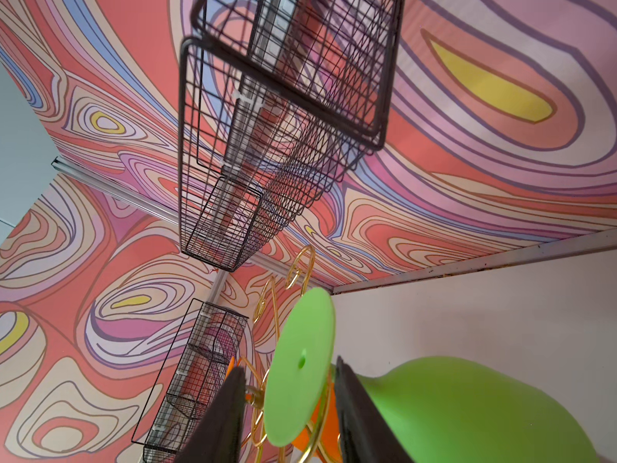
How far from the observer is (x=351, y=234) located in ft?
1.97

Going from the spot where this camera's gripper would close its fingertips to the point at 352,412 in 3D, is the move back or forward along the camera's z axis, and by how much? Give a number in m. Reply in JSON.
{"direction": "back", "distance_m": 0.021}

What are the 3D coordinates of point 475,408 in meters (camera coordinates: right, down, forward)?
(0.083, 0.083, 0.137)

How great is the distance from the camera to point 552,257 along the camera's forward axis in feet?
1.30

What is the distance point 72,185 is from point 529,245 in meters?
1.11

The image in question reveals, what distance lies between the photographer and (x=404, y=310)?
1.925 ft

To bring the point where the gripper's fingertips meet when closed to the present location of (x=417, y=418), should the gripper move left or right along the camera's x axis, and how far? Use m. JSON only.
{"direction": "right", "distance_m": 0.064}

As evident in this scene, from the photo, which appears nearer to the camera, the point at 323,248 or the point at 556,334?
the point at 556,334

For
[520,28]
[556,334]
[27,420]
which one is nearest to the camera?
[520,28]

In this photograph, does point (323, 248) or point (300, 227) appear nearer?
point (300, 227)

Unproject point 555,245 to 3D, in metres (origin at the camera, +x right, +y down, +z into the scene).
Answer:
(0.352, 0.019, 0.404)

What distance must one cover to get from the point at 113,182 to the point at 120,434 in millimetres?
655

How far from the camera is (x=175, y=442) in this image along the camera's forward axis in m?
0.66

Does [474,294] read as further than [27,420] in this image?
No

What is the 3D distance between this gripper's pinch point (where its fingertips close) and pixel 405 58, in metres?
0.30

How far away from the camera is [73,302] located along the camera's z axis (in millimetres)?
657

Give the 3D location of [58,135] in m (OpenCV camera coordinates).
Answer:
(-0.656, -0.235, 0.623)

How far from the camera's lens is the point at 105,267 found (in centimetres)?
70.8

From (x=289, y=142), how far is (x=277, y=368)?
1.099 feet

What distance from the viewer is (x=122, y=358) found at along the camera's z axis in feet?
2.21

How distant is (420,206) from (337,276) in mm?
447

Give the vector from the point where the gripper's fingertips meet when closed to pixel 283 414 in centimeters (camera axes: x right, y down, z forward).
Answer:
(-0.4, 2.7, 2.1)

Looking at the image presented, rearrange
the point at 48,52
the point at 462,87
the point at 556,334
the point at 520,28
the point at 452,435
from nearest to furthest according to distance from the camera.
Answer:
1. the point at 452,435
2. the point at 520,28
3. the point at 462,87
4. the point at 556,334
5. the point at 48,52

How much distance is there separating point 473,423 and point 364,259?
0.55m

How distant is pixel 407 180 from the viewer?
1.356 ft

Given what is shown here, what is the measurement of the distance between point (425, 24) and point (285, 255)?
26.79 inches

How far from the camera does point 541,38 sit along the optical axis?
230 mm
